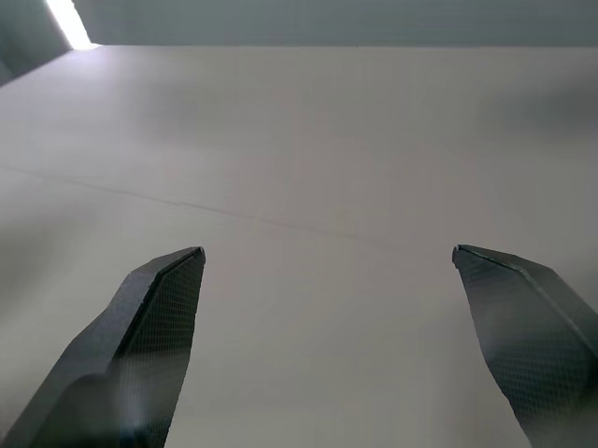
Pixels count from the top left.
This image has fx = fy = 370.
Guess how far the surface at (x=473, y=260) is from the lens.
93 mm.
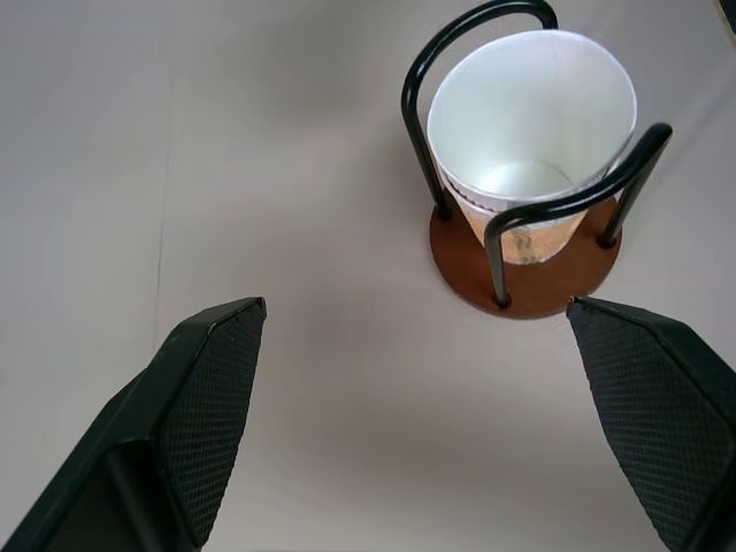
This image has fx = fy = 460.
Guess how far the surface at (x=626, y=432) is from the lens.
80 mm.
